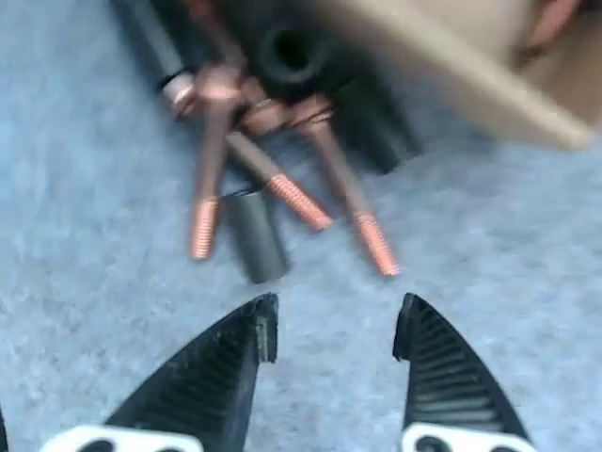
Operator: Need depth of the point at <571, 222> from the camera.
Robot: 166 mm.
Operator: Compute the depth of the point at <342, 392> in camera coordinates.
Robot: Close to 185 mm.
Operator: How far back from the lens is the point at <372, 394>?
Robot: Around 185 mm.
